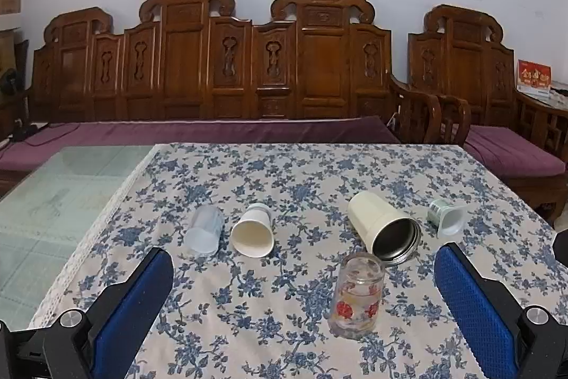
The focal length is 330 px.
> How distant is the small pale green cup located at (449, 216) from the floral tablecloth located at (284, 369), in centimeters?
40.0
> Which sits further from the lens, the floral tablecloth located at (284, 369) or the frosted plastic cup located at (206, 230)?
frosted plastic cup
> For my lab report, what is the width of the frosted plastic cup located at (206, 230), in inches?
2.2
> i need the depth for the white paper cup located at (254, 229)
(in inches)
19.8
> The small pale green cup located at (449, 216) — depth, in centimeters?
56.0
